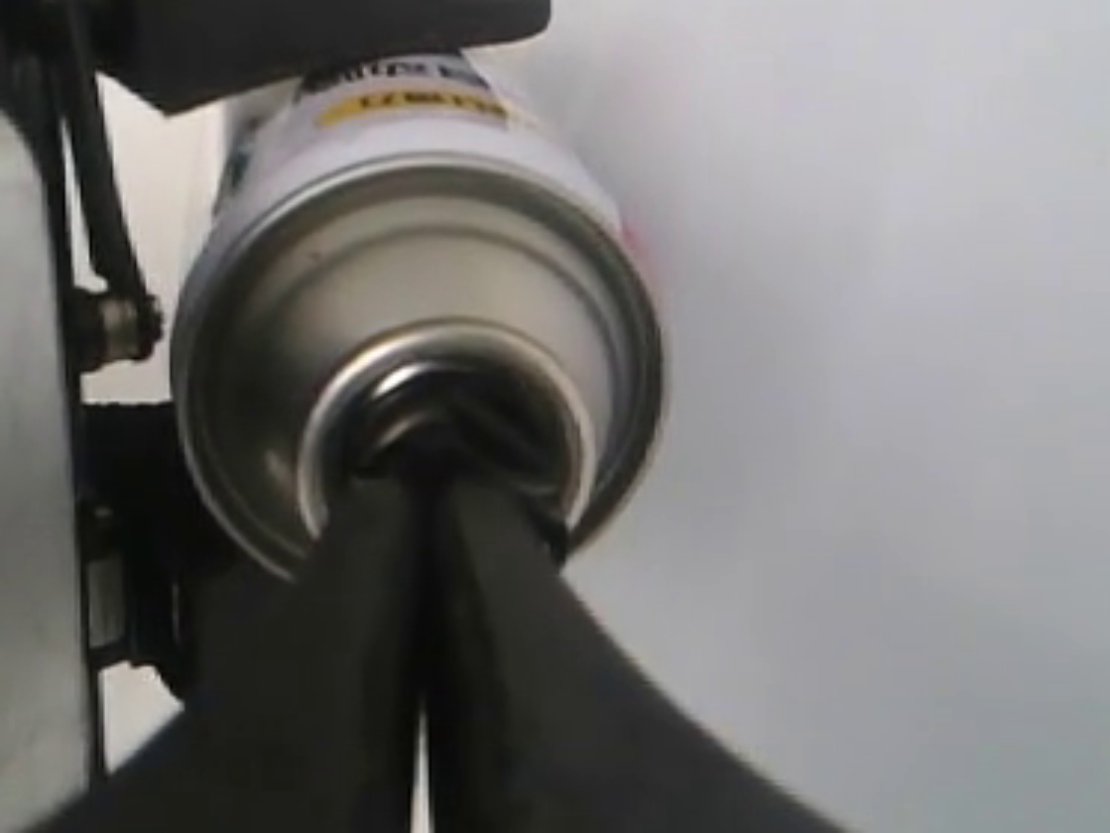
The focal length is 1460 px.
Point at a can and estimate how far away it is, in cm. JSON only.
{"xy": [415, 257], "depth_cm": 15.0}
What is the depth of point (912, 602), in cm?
20.5
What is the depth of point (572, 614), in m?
0.093
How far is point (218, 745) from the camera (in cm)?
7.6
